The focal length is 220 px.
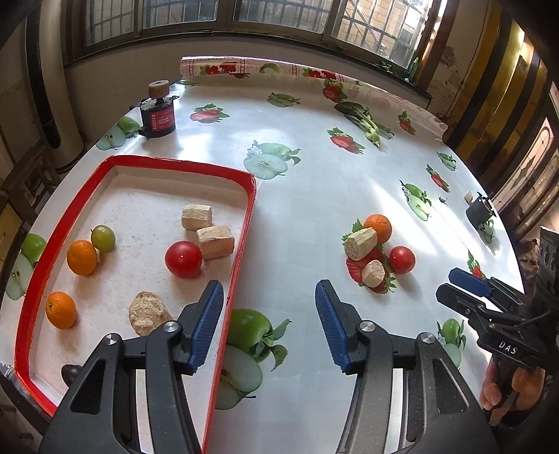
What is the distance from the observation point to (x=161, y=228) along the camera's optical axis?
204 millimetres

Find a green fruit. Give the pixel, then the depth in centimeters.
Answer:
[103,238], 16.5 centimeters

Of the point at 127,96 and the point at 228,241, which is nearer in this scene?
the point at 228,241

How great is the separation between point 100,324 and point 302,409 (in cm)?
19.0

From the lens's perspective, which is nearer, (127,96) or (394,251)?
(394,251)

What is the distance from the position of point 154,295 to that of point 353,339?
13.9 centimetres

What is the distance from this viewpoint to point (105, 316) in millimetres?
141

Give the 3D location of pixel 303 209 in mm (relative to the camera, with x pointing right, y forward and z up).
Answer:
(42, 253, 24)

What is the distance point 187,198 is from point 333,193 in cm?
18.7

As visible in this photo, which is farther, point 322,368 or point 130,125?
point 130,125

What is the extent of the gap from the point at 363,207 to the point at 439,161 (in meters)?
0.448

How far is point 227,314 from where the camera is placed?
5.70 inches

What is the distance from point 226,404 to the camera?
12.6cm

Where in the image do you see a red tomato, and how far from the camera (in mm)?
(183, 259), 163 mm

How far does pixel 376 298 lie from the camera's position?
20.1 centimetres

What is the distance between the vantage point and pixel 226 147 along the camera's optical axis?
0.303 m

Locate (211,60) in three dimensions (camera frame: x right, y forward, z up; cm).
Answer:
(-13.7, 38.4, 40.4)

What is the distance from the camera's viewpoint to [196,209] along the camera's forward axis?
0.196m

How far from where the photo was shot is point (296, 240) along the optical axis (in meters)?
0.226
